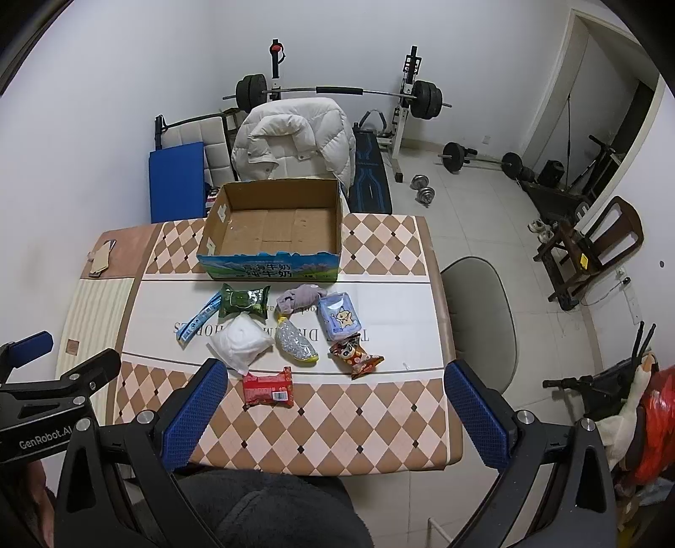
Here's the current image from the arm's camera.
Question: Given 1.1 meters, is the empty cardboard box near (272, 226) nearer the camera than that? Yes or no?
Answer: yes

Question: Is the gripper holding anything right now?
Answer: No, nothing.

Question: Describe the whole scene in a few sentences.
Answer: A table with a diamond-patterned cover holds an open cardboard box and a scattering of small packets and soft bundles. Black robot grippers with blue pads reach in from the bottom of the view. Behind the table are a white puffy jacket on a chair and a barbell on a rack, with more weights on the tiled floor.

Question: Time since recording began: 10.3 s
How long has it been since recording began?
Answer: 10.3 s

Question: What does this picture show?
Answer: It shows robot grippers in front of a table with assorted small packages and an open box, in a room with weightlifting equipment.

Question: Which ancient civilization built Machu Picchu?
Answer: The Inca civilization built Machu Picchu in the 15th century.

